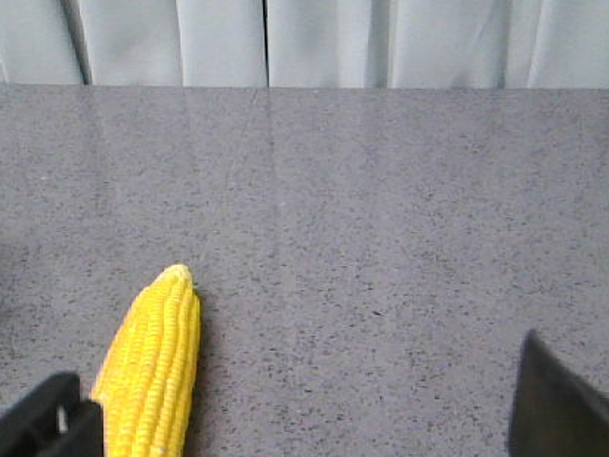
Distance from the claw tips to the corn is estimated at 25.1 cm.
